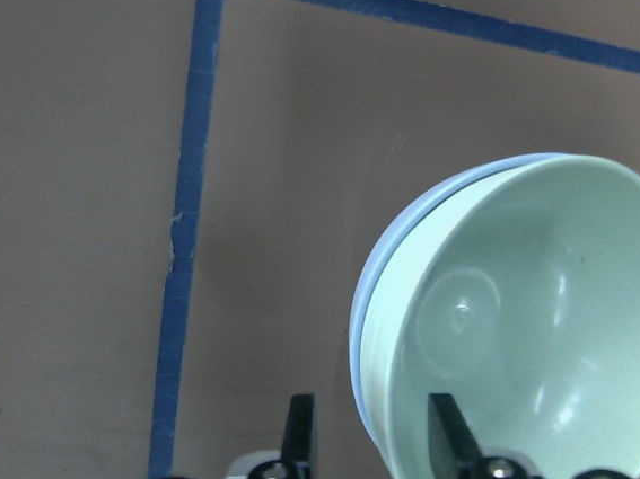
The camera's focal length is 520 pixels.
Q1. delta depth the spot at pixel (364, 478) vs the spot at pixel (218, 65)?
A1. ~5.1cm

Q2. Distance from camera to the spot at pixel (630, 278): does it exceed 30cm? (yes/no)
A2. no

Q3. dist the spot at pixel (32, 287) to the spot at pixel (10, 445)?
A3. ~7.0cm

